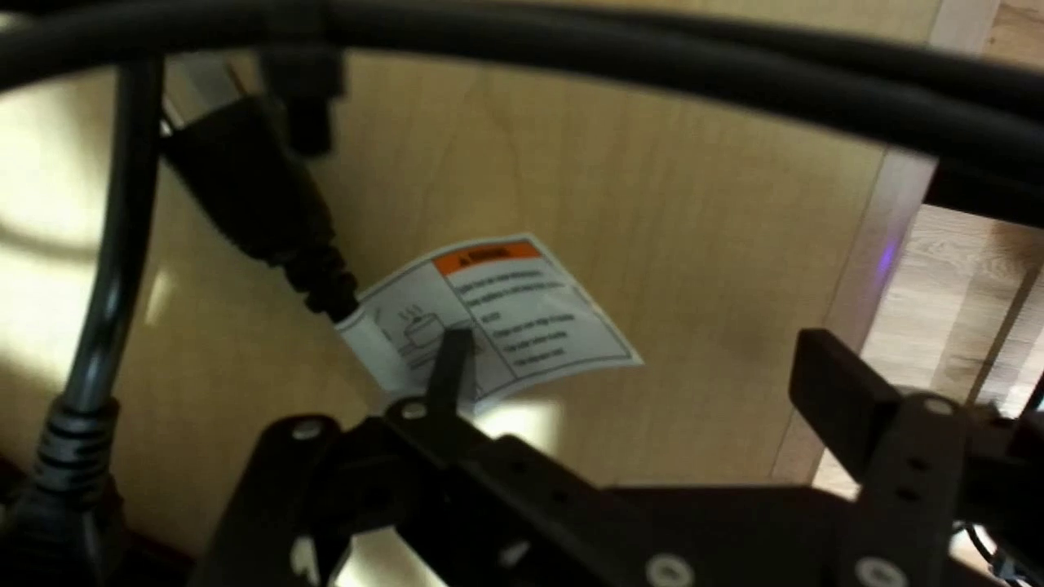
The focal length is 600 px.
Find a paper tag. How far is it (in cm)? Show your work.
Position in the image: (491, 286)
Edges: (479, 240), (516, 391)
Size in pixels = √((516 - 479)² + (391 - 240)²) = 155 px
True size ≈ 4.1 cm
Distance from the camera = focal length · true size / size in pixels = 600 · 4.1 / 155 = 15.9 cm
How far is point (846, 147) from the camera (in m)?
0.157
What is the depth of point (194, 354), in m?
0.151
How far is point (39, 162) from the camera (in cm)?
13.1
